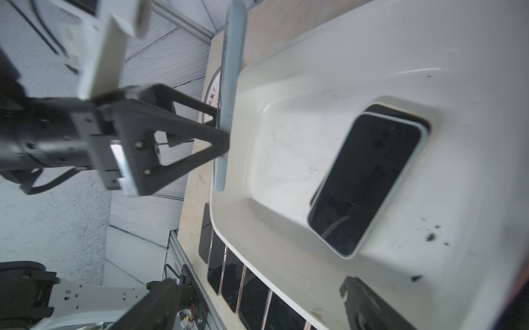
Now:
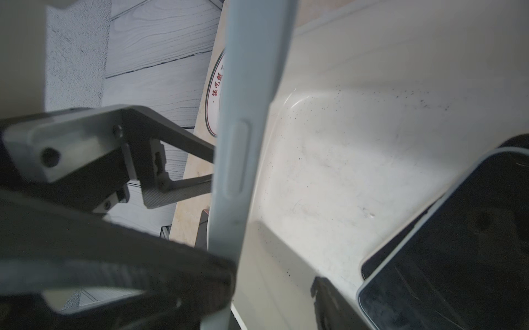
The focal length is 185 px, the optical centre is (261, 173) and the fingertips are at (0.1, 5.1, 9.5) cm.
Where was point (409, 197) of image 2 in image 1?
[332, 152]
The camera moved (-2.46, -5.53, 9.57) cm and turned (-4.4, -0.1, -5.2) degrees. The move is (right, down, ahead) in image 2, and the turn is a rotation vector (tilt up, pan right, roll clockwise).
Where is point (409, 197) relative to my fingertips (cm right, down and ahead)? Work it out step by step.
In image 1: (332, 152)
Lens distortion: small
Corrected for the turn = (332, 152) rotated by (4.4, 0.1, 5.2) degrees = (335, 144)
Shift in x = 335 − 409 = -74 px
Pixels from centre = 335 − 261 = 74 px
Depth = (focal length × move right − pixels from centre × move ahead) / shift = (185 × (-2.46) − 74 × 9.57) / (-74) = (-455.1 − 708.18) / (-74) = -1163.28 / (-74) = 15.7 cm
Right of the camera = (x − centre x) × depth / focal length = (409 − 261) × 15.7 / 185 = 12.6 cm
Down from the camera = (y − centre y) × depth / focal length = (197 − 173) × 15.7 / 185 = 2.0 cm
From the fingertips = (right, down, depth) − fingertips = (12.6, 2.0, 15.7) − (0.1, 5.1, 9.5) = (12.5, -3.1, 6.2) cm
Between the fingers? no
